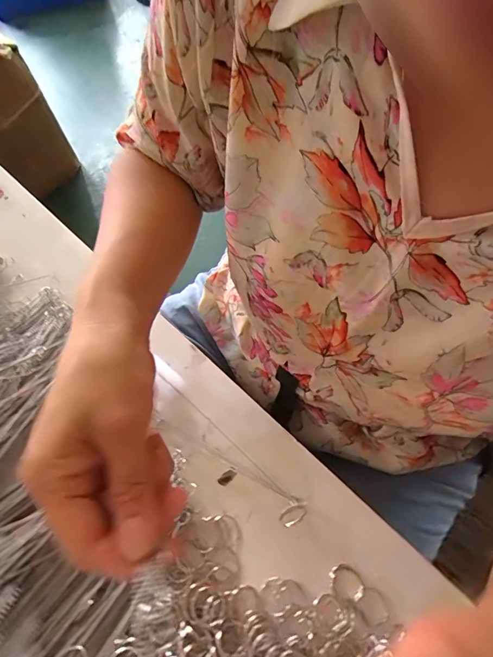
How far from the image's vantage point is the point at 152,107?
0.892ft

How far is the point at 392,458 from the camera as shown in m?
0.37

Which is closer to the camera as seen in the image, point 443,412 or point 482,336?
point 482,336

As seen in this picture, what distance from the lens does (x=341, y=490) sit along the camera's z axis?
33.6 cm

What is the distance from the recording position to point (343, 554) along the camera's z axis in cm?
31.3

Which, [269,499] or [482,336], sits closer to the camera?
[482,336]

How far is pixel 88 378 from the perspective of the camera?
175 mm

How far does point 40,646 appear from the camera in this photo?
0.27 meters

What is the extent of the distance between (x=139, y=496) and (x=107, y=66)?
243.2cm

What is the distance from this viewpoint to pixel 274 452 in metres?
0.35

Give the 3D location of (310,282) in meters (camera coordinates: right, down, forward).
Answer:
(0.040, -0.029, 0.237)

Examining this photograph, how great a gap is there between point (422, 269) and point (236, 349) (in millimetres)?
256

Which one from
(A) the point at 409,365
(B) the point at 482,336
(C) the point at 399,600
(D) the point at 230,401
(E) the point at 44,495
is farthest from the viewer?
(D) the point at 230,401

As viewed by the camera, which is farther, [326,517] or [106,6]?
[106,6]

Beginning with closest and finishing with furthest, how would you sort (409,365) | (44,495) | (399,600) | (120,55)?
(44,495) < (409,365) < (399,600) < (120,55)

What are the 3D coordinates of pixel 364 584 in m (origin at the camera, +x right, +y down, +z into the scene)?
(0.092, 0.200, 0.300)

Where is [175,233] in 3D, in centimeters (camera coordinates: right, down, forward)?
(-5.5, -7.4, 29.9)

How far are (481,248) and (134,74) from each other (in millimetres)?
2275

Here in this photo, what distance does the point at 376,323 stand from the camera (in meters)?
0.23

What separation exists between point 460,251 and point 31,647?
375 millimetres

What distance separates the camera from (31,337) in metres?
0.39

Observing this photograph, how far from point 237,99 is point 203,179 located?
0.11 metres

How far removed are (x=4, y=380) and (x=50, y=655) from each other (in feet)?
0.70
